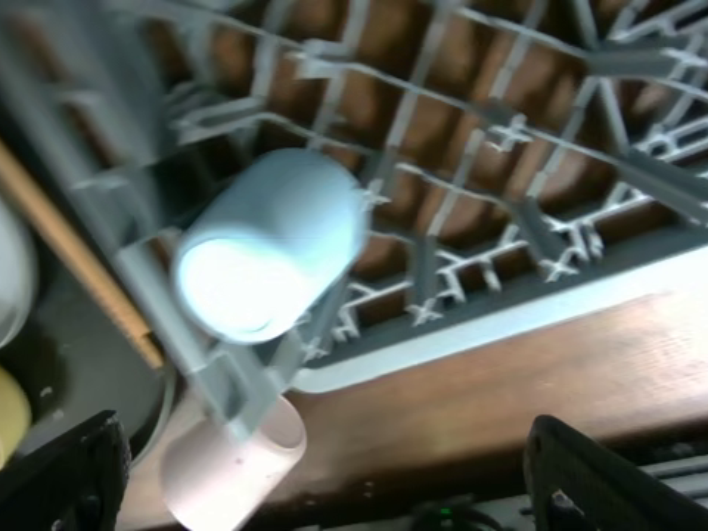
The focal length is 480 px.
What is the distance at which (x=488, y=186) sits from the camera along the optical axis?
0.26 metres

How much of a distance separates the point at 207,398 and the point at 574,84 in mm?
231

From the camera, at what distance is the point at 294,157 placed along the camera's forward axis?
239mm

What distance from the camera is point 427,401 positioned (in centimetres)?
33.0

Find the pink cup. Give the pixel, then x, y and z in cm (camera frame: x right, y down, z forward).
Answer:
(223, 472), at (-8.3, 13.2, 29.9)

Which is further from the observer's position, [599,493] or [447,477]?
[447,477]

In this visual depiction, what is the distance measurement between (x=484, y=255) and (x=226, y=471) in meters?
0.21

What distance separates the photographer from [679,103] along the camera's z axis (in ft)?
0.72

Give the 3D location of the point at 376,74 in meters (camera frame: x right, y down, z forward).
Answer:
(0.011, -0.094, 0.237)

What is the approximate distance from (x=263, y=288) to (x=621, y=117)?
0.19 meters

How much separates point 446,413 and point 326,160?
194 millimetres

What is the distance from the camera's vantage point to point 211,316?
198 mm

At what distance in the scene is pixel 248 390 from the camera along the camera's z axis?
0.24 metres

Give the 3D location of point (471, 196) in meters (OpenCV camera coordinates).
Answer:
(0.063, -0.037, 0.264)

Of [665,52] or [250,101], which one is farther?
[250,101]

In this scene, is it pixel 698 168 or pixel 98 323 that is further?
pixel 98 323

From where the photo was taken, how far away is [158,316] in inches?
8.16

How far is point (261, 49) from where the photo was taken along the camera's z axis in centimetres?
23.8
